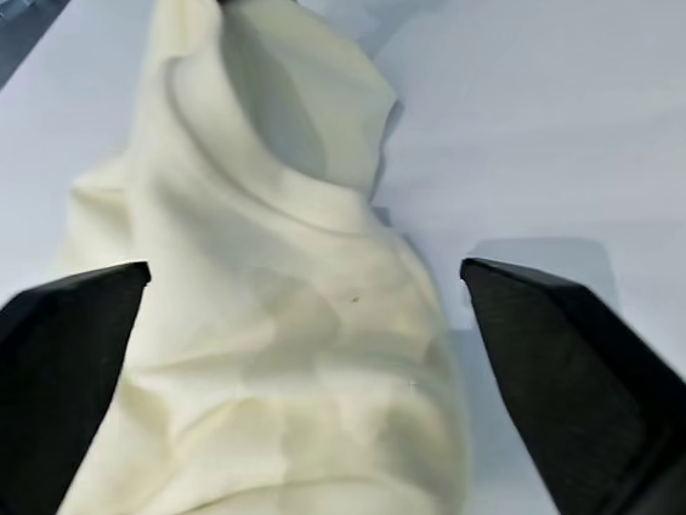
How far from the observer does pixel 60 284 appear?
0.072m

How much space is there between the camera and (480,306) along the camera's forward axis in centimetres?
9.3

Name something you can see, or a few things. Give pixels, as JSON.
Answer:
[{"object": "T-shirt", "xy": [273, 357]}]

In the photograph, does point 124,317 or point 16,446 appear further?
point 124,317

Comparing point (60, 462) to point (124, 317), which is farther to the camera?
point (124, 317)

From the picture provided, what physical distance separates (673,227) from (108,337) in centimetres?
17.6

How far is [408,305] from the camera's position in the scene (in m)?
0.123

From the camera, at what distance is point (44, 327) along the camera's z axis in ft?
0.202

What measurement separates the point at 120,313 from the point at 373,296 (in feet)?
0.249

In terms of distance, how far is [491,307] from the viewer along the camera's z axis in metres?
0.088

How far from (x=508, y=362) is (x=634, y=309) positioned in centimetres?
7.1

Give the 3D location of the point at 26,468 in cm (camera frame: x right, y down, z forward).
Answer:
(-4.9, 3.2, 5.4)

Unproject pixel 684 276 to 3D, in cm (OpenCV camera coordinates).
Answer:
(11.0, 0.6, 12.2)

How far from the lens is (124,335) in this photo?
0.087 meters

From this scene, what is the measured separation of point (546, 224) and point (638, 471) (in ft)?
0.372

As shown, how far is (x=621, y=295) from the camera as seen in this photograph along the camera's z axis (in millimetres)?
124

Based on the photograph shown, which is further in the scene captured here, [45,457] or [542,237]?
[542,237]

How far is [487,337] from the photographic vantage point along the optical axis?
0.089 metres
